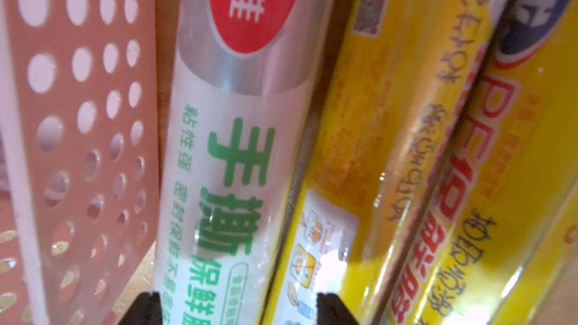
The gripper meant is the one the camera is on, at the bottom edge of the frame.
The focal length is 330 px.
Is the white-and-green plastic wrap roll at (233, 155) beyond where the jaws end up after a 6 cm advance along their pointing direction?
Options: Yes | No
No
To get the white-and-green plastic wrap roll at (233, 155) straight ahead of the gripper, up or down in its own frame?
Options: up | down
up
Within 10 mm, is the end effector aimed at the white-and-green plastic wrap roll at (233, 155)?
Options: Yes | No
No
